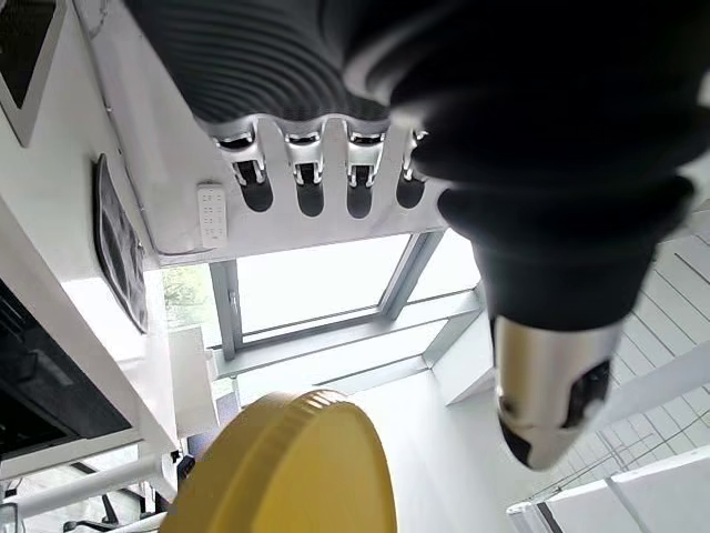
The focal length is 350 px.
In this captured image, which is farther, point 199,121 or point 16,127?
point 16,127

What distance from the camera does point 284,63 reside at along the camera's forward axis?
68 mm

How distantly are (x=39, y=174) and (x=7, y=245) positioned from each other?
0.336 feet

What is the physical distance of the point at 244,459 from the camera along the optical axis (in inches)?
5.64

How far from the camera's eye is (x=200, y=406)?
942 millimetres

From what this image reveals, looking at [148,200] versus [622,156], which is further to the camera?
[148,200]

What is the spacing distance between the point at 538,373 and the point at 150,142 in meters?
0.910

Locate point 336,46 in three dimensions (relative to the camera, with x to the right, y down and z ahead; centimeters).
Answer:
(-0.4, -4.4, 6.2)

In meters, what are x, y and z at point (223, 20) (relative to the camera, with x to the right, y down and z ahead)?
(-0.025, -0.050, 0.063)

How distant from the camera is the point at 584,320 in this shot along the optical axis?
0.053 m

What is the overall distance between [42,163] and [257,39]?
0.400 m

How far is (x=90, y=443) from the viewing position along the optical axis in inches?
22.41

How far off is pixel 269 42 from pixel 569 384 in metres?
0.080

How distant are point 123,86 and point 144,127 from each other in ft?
0.270

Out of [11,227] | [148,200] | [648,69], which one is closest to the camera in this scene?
[648,69]

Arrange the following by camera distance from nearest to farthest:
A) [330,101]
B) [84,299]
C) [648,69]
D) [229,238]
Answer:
[648,69], [330,101], [84,299], [229,238]

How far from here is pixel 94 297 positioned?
428mm

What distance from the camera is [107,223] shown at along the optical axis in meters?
0.505

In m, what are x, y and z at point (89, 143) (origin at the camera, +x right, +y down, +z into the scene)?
(-0.398, -0.214, 0.502)

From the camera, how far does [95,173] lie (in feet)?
1.684

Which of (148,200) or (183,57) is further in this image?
(148,200)

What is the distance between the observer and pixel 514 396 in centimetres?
6.4

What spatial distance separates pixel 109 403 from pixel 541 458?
0.571 m
